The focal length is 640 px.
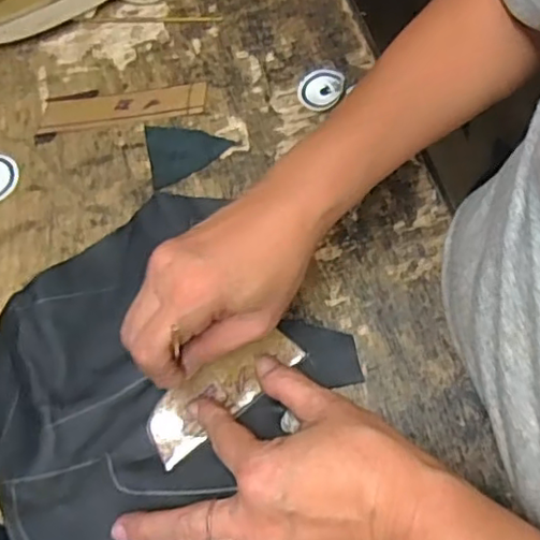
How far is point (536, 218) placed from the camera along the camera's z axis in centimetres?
28.9

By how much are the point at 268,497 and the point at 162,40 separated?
1.128 feet

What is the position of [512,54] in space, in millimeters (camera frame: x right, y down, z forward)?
(141, -125, 342)

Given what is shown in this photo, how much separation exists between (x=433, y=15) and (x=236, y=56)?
0.176 meters

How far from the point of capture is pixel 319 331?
38.6 centimetres

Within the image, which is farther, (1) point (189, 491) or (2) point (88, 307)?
(2) point (88, 307)

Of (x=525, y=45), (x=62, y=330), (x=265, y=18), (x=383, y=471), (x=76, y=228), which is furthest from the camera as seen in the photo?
(x=265, y=18)

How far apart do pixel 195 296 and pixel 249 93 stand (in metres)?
0.208

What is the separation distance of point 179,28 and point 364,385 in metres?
0.309

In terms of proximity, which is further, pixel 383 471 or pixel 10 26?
pixel 10 26

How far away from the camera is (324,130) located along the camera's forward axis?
0.345 m

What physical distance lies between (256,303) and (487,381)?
12.5 centimetres

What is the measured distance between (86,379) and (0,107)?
0.728ft

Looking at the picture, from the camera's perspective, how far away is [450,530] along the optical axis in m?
0.286

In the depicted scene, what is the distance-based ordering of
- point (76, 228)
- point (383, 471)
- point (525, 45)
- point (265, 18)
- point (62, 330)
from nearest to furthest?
point (383, 471) < point (525, 45) < point (62, 330) < point (76, 228) < point (265, 18)

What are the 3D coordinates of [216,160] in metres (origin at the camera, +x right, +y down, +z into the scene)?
(-0.036, -0.076, 0.441)

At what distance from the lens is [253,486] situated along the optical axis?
1.010 ft

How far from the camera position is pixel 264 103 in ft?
1.498

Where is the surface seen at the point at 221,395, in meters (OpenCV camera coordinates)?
(-0.025, 0.068, 0.380)

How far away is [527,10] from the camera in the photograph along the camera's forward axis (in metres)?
0.309

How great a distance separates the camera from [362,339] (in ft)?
1.255

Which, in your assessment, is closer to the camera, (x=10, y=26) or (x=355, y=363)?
(x=355, y=363)

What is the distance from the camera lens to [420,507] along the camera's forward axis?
29.5 cm
